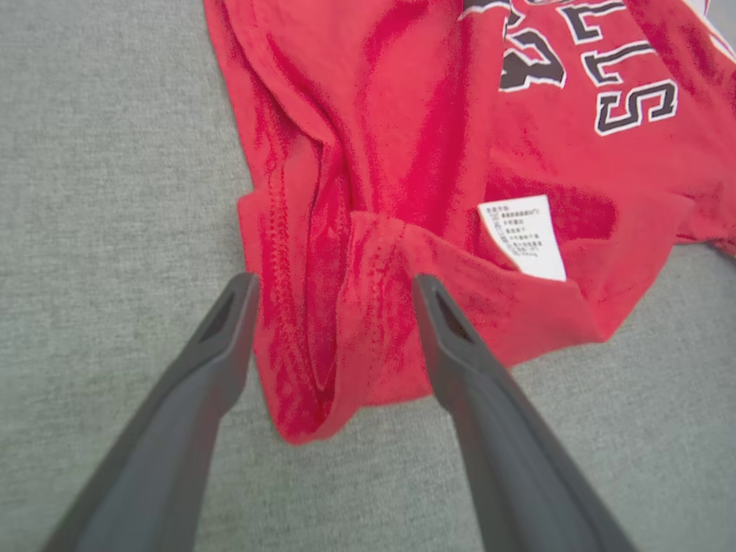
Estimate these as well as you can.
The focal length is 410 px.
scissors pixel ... No scissors visible.
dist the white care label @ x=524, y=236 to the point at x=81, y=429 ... 15.3 centimetres.
